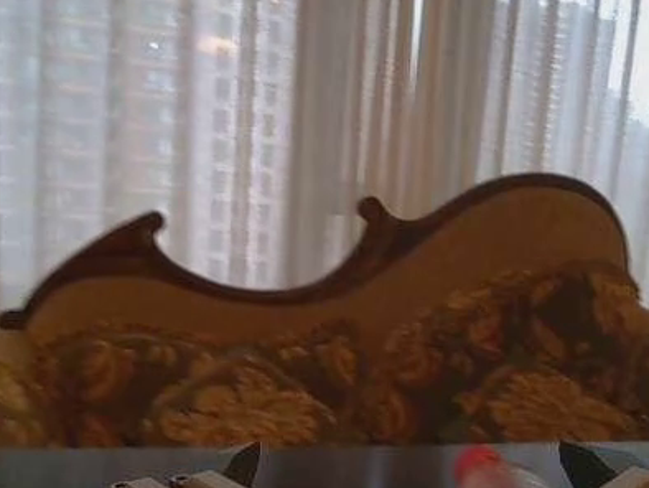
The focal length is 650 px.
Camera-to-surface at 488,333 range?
Estimated at 5.0 feet.
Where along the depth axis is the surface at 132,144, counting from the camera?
The surface at 132,144 sits about 7.2 feet away.
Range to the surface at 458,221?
It's about 5.8 feet away.
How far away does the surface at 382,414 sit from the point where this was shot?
I'd estimate 4.8 feet.
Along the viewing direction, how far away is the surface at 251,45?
The depth is 7.3 feet.
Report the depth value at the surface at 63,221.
It's about 7.2 feet away.
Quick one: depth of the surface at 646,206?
I'd estimate 8.3 feet.
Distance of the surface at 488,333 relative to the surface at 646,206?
approx 4.6 feet
